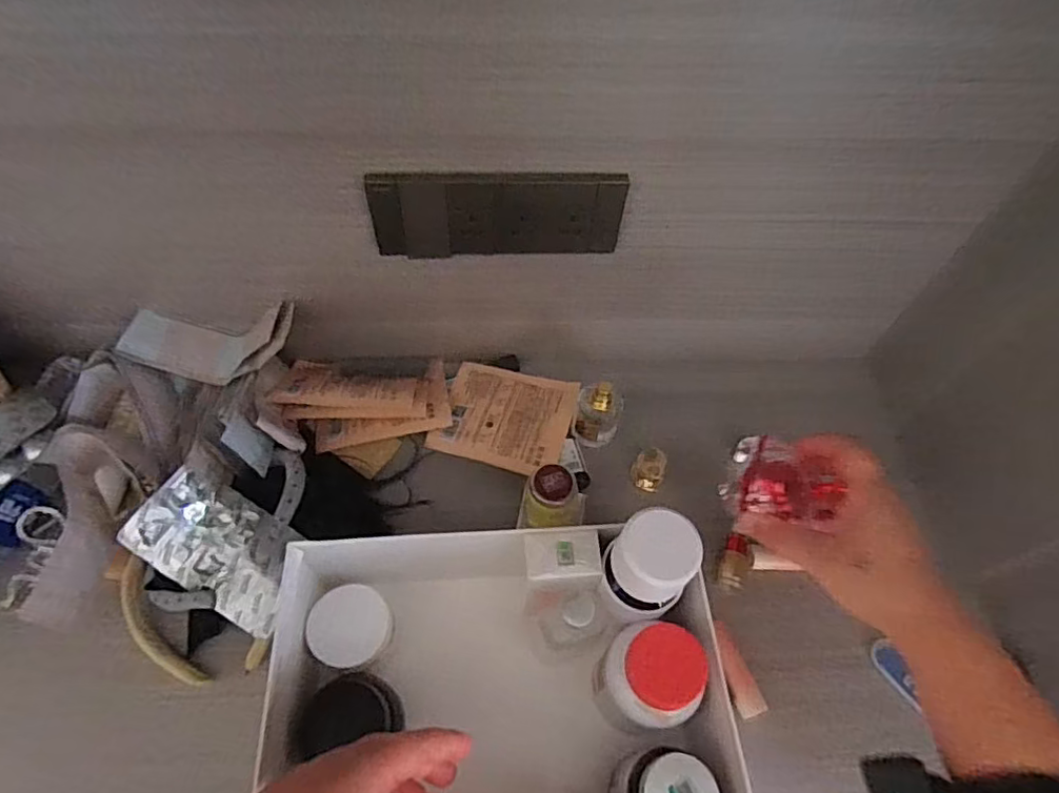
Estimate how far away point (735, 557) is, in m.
0.532
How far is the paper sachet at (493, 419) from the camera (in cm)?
58.8
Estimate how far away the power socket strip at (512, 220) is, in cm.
47.4
